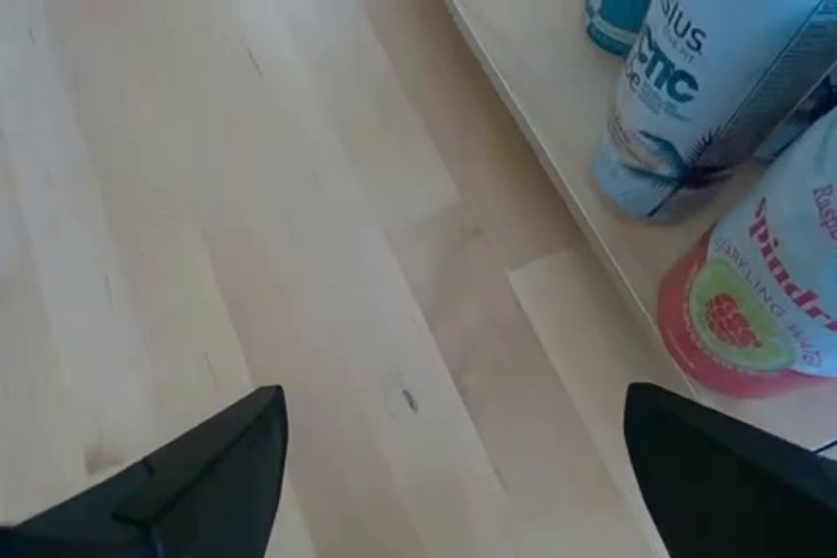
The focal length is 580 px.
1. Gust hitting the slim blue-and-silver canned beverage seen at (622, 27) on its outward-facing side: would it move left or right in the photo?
left
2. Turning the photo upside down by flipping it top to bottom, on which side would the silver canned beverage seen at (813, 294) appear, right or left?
right
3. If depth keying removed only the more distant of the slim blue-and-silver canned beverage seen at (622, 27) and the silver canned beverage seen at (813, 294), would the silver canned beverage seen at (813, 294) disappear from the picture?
no
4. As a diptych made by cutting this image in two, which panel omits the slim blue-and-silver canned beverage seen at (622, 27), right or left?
left
